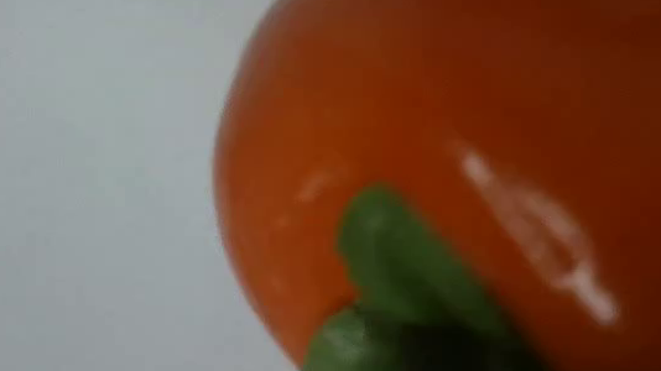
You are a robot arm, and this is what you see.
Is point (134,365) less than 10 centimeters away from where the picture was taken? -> no
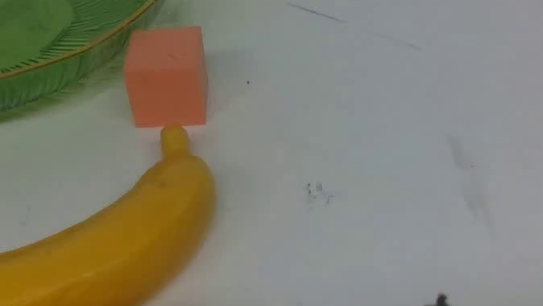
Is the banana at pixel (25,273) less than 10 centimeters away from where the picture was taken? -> no
